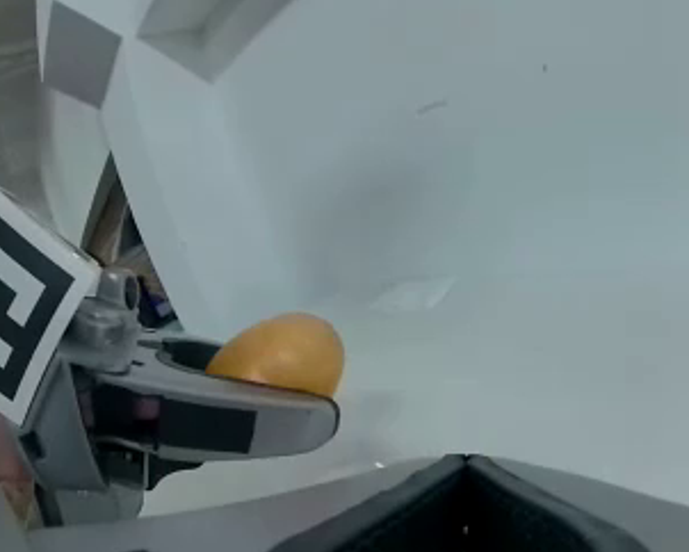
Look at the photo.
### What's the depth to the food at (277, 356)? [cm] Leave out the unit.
18.0

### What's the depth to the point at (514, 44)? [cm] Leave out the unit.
34.9

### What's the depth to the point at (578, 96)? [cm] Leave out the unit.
32.0

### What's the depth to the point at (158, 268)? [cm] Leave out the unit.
94.5

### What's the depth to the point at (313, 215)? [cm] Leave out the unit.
75.5

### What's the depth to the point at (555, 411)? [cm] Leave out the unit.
22.3

